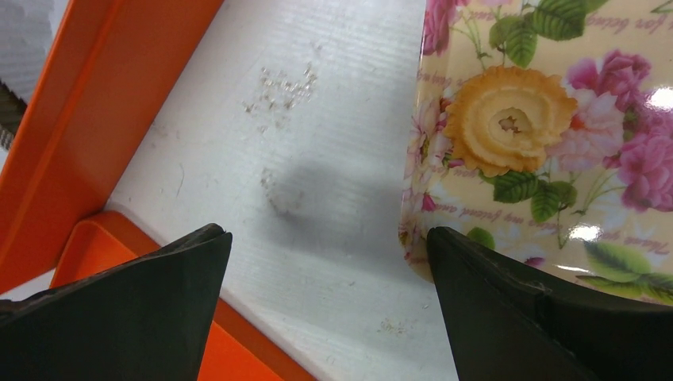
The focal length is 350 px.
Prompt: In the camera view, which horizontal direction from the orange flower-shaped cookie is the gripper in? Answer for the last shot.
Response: Left

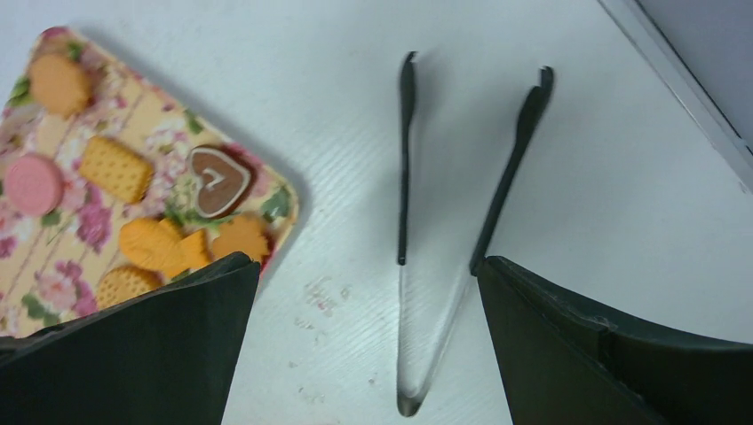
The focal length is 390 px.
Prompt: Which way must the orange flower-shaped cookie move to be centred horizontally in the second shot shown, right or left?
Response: Right

